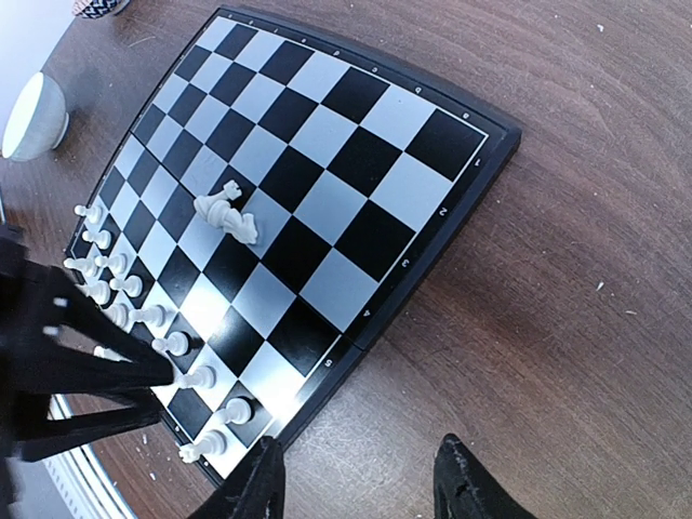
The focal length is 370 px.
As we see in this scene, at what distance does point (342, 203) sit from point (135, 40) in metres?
0.367

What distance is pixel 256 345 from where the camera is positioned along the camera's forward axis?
20.1cm

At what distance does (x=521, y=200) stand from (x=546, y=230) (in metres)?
0.021

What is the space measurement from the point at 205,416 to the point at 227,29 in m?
0.293

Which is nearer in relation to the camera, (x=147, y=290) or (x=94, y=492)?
(x=147, y=290)

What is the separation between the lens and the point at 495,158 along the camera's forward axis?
17.3 cm

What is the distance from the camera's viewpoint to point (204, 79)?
24.9 cm

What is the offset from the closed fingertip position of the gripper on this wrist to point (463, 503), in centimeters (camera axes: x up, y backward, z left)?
(0.0, 2.6, -2.3)

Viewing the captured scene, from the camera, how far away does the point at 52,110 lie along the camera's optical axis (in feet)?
1.033

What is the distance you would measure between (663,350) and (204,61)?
37.2cm

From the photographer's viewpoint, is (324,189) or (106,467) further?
(106,467)

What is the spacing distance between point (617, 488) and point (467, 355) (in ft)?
0.409

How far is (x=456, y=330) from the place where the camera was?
18.3 cm

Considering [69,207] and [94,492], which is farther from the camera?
[69,207]

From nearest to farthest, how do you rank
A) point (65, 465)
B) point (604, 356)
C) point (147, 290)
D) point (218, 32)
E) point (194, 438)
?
1. point (604, 356)
2. point (194, 438)
3. point (147, 290)
4. point (218, 32)
5. point (65, 465)

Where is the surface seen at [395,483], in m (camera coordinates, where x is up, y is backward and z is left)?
(-0.129, -0.180, -0.025)

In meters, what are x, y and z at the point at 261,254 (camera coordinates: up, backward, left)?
(0.001, -0.207, 0.052)

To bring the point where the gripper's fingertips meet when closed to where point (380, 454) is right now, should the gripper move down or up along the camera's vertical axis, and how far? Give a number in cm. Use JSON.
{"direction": "down", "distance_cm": 5.6}

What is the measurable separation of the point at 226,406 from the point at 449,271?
6.01 inches

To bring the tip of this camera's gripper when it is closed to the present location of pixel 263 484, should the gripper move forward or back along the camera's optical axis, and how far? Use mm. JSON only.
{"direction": "back", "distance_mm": 18}

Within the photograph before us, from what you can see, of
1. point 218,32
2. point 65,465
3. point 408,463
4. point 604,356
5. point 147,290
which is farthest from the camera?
point 65,465

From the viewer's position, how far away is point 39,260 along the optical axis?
336 millimetres

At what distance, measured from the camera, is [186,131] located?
245 mm

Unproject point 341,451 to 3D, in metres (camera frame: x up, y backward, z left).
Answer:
(-0.113, -0.193, 0.006)

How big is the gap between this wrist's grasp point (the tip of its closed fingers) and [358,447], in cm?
11.2

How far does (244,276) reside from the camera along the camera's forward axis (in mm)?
209

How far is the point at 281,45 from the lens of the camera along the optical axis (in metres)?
0.229
